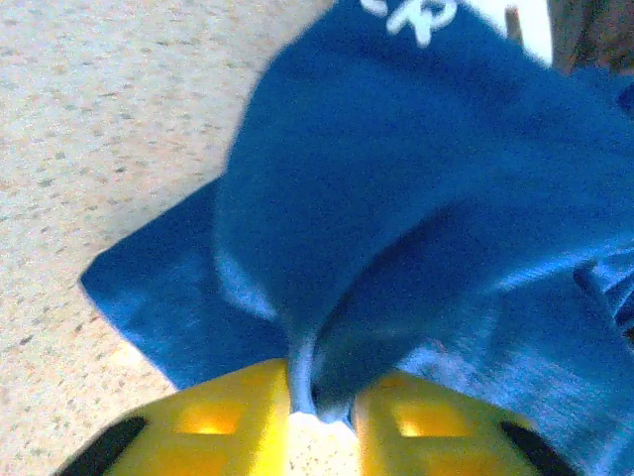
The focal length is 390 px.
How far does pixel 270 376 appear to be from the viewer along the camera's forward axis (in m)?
0.080

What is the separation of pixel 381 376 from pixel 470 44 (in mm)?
163

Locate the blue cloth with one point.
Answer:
(396,198)

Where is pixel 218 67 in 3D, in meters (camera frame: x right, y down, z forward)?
(-0.047, -0.082, 0.185)

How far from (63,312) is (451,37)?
23.0cm

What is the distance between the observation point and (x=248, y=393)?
7.3 cm

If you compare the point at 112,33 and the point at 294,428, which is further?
the point at 294,428

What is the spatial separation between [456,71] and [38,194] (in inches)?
8.09

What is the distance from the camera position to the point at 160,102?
18.4 cm

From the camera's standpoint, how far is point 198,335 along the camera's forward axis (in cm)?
17.0

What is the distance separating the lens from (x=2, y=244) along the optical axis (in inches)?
7.30

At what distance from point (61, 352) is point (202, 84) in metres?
0.151

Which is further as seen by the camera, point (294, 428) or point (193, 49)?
point (294, 428)

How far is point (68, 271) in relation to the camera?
7.45 inches

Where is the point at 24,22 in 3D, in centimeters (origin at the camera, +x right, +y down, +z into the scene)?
(-13.5, -9.9, 17.6)

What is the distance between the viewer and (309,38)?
0.184 meters

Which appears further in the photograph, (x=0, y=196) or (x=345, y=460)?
(x=345, y=460)

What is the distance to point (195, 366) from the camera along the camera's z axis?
0.169 m
